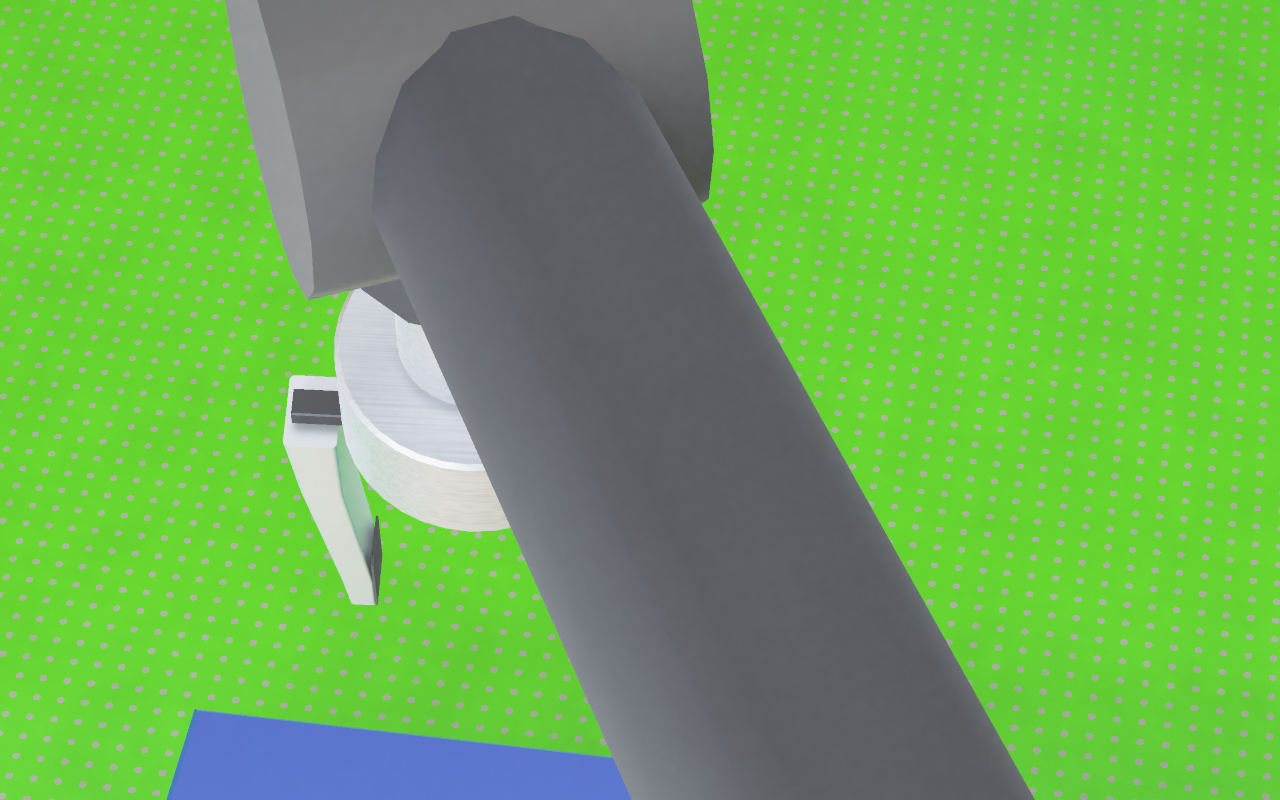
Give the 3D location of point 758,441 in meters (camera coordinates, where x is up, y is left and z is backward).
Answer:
(-0.009, -0.025, -0.760)

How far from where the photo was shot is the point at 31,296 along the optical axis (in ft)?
8.825

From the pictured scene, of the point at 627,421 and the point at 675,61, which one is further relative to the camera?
the point at 675,61

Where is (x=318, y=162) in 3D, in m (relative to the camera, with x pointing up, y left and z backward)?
(0.057, 0.077, -0.869)

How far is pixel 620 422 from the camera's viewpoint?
0.768m

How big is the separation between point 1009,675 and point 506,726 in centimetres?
33.7

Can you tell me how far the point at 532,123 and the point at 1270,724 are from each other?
1629 millimetres

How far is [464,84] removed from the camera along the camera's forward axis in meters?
0.859

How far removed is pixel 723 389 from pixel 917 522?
1.756 m

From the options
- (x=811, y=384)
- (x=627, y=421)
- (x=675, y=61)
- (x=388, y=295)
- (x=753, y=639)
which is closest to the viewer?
(x=753, y=639)

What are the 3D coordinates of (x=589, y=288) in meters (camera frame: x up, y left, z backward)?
(0.024, 0.011, -0.798)

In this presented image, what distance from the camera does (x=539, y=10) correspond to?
2.880 ft

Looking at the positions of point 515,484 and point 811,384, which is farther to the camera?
point 811,384

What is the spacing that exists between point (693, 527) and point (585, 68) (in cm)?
16.7

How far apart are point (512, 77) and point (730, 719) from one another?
21.1cm

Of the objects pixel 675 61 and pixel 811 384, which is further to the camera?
pixel 811 384

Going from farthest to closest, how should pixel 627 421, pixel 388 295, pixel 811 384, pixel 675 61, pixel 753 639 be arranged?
pixel 811 384
pixel 388 295
pixel 675 61
pixel 627 421
pixel 753 639

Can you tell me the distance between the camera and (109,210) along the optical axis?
2751 millimetres

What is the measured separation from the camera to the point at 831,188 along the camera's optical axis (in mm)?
2749

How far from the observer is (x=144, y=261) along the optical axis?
2713mm

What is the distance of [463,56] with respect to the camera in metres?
0.866

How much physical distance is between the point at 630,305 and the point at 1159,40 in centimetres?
212.0

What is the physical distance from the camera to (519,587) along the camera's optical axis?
2485mm
